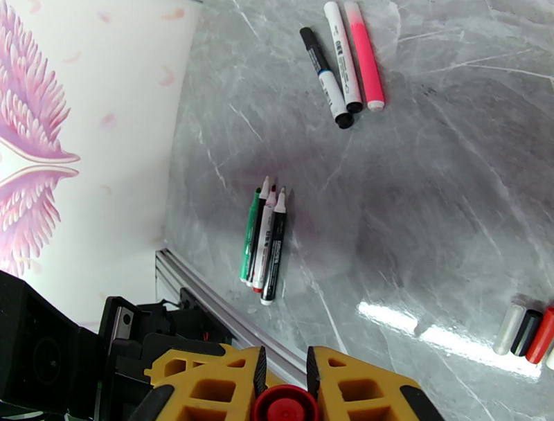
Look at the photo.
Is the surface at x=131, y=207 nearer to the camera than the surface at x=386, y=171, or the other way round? The surface at x=386, y=171
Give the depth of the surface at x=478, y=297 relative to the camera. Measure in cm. Roughly 16.8 centimeters
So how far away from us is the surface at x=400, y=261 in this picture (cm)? Roughly 22.3 centimeters
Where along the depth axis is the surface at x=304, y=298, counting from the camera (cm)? Roughly 30.6 centimeters
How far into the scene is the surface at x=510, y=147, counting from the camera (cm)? Roughly 15.1 centimeters
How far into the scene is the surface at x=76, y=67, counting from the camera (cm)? Roughly 49.1 centimeters
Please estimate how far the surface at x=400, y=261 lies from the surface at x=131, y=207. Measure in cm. Roughly 65.4 centimeters
